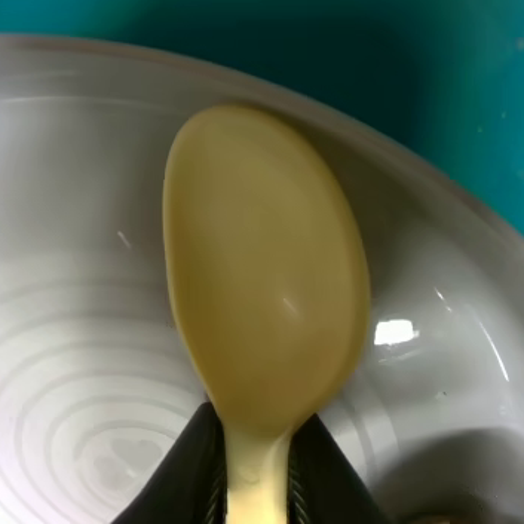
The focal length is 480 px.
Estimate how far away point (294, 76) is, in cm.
7.4
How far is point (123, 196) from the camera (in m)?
0.084
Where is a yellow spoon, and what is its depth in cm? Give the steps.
Pixel: (267, 276)
Edge pixels: (181, 332), (367, 285)
Apparent span = √((367 - 181)² + (332 - 285)²) = 192 px
Actual span ≈ 3.1 cm
Depth = focal length · actual span / apparent span = 480 · 3.1 / 192 = 7.8 cm
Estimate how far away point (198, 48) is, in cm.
7.4
